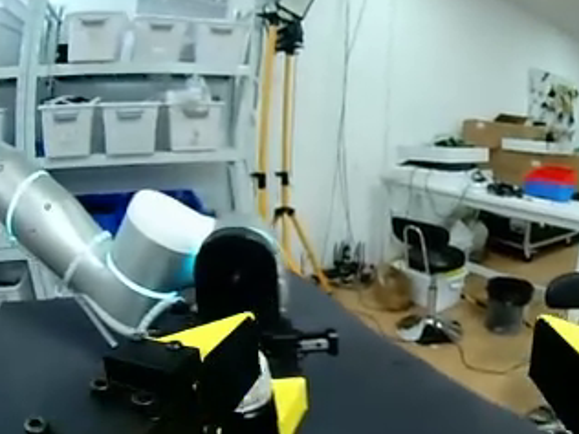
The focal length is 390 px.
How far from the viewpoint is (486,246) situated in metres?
2.79

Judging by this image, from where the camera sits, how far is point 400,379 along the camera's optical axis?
46.3cm

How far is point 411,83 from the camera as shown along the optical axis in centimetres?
248.8

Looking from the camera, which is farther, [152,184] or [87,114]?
[152,184]

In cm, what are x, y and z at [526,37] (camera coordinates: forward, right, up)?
(279.7, 210.3, 170.1)

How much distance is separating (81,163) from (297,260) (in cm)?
144.3

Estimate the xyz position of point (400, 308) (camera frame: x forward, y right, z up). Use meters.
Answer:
(2.083, 0.610, -0.526)

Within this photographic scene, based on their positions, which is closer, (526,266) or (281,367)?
(281,367)

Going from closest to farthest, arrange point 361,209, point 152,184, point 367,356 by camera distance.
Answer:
point 367,356, point 152,184, point 361,209

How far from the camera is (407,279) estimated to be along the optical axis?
208.9 centimetres

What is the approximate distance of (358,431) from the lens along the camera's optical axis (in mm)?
383

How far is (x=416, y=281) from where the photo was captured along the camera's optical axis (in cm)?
201.7

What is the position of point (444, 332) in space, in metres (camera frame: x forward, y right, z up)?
(1.790, 0.759, -0.601)

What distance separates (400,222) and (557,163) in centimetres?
150.6

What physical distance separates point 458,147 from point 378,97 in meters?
0.69

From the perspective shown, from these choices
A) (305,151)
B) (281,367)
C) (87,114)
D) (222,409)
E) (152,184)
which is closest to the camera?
(222,409)

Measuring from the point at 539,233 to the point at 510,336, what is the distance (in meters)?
1.30

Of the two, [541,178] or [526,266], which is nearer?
[541,178]

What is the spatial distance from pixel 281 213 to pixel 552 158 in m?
1.89

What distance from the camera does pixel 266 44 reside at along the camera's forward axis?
1.66m

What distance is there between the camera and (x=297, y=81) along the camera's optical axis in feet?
7.30

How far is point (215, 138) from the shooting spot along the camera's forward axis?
1763 mm

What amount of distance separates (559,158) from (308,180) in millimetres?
1769
